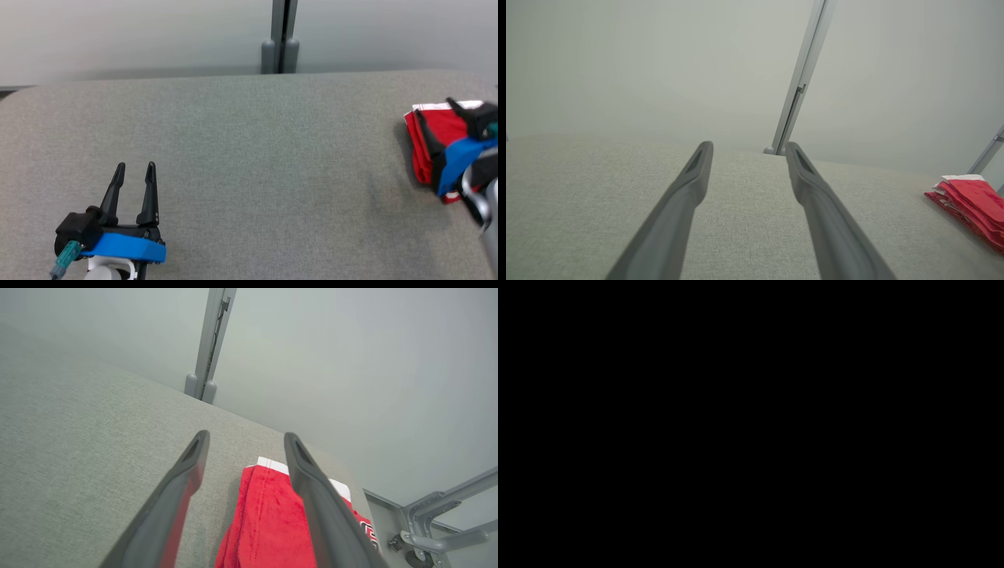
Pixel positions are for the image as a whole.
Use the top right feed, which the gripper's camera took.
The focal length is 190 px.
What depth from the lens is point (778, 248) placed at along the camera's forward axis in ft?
0.735

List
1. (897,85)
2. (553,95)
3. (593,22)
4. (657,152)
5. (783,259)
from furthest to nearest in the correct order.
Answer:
(897,85) > (553,95) > (593,22) > (657,152) > (783,259)

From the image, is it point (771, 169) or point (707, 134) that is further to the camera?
point (707, 134)

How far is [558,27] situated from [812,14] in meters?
0.751

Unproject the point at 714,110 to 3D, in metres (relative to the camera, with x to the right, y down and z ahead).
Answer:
(-0.142, -0.083, 0.671)

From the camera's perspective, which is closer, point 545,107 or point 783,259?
point 783,259

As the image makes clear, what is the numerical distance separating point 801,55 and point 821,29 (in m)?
0.099

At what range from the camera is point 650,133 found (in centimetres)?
68.1

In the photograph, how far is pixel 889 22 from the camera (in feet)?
2.015

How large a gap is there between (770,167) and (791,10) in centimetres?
48.4

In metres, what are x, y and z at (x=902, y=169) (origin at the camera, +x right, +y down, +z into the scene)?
(0.709, 0.175, 0.895)

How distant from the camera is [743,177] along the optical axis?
0.337 meters

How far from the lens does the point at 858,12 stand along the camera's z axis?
59.3 centimetres

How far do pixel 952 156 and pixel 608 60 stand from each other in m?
1.503

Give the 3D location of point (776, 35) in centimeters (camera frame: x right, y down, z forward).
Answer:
(6.8, -30.9, 59.3)

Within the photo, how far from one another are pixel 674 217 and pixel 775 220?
226mm

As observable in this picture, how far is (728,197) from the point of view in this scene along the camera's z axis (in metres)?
0.285

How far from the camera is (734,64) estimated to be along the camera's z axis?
24.24 inches

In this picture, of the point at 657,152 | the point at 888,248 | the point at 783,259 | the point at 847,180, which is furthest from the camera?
the point at 847,180

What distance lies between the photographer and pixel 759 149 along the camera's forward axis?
75.7 centimetres

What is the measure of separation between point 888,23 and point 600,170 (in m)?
0.868

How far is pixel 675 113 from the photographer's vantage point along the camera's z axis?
661mm

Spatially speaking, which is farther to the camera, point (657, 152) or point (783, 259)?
point (657, 152)
